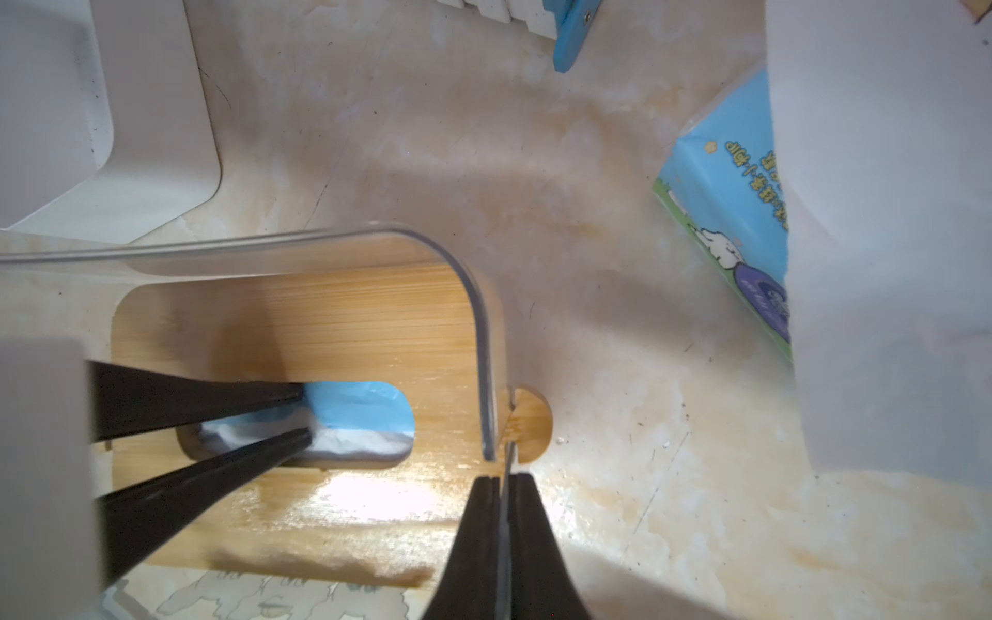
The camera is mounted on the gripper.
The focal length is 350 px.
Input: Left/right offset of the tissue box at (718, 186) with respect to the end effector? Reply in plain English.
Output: The lateral offset of the tissue box at (718, 186) from the gripper fingertips is 0.079 meters to the right.
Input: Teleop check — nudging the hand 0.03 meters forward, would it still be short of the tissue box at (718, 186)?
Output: yep
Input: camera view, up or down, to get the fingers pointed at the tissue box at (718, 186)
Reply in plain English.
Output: Pointing the TCP at the tissue box at (718, 186) means moving it in the image up.
